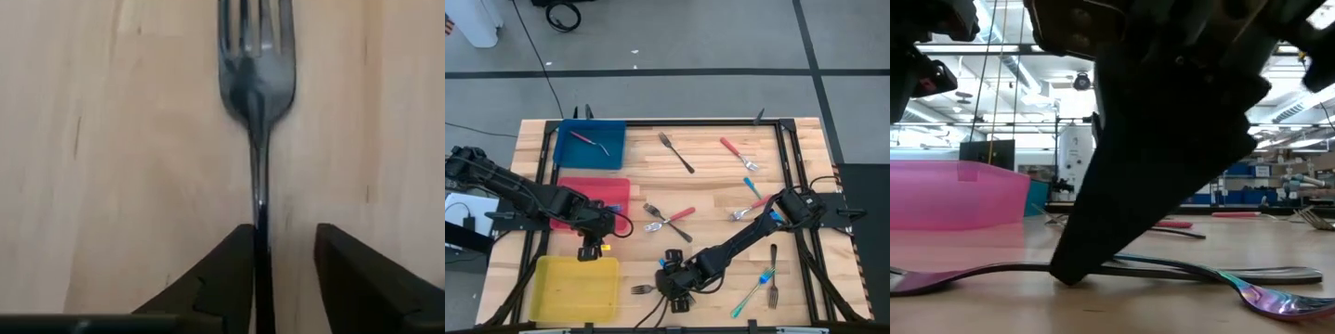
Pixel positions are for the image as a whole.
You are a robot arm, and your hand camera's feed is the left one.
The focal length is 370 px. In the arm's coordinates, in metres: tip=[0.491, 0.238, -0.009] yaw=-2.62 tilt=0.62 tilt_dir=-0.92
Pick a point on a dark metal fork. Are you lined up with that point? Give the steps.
Dark metal fork: pixel (255, 74)
Spot straight below the gripper: (290, 236)
Offset right in the picture: about -0.009 m
Offset up in the picture: about 0.043 m
Picture right, in the arm's axes = (cos(yaw), sin(yaw)) = (cos(-2.62), sin(-2.62)) = (-0.867, -0.498)
Picture up, in the arm's axes = (-sin(yaw), cos(yaw)) = (0.498, -0.867)
Move = offset right * picture right + offset up * picture up = -0.009 * (-0.867, -0.498) + 0.043 * (0.498, -0.867) = (0.029, -0.033) m
Target = tip + move = (0.491, 0.238) + (0.029, -0.033) = (0.520, 0.205) m
Length of the move = sqrt(0.029^2 + (-0.033)^2) = 0.044 m
Lined up (within 0.02 m)? 0.044 >= 0.02, so no
